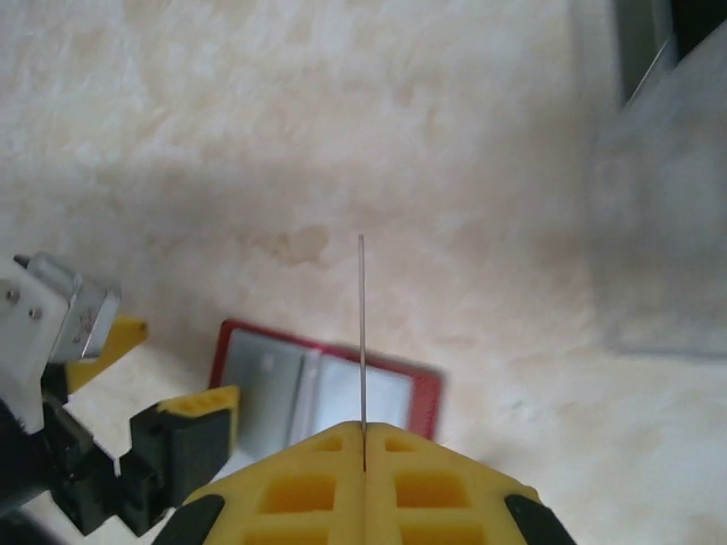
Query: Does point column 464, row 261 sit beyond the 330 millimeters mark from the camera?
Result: nope
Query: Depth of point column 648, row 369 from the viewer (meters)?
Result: 0.193 meters.
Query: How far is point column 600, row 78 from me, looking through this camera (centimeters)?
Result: Somewhere near 21.2 centimeters.
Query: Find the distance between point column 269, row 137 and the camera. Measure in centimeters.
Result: Its depth is about 30.5 centimeters.
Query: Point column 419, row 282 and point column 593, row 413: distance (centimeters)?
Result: Close to 10.5 centimeters.
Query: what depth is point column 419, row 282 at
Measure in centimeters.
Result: Looks like 24.6 centimeters.
